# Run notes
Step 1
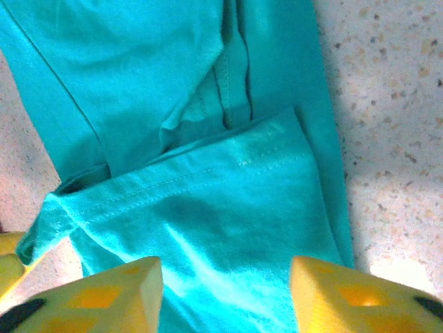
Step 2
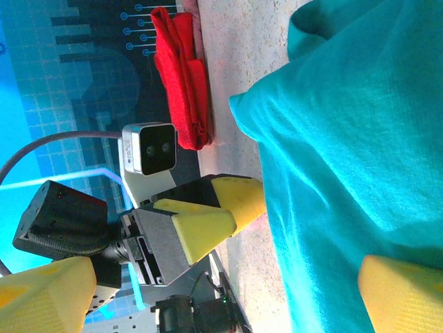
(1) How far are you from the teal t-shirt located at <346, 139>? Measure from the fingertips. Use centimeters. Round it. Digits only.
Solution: 6
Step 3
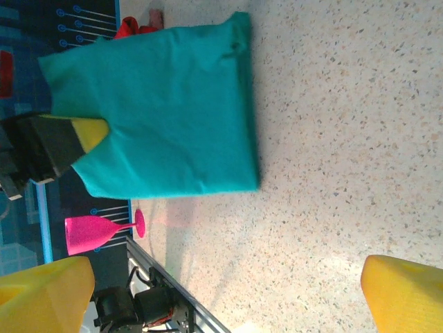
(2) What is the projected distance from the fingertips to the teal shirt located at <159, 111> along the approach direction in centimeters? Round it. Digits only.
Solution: 22
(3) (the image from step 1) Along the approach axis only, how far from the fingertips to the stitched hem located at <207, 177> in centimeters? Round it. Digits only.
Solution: 4
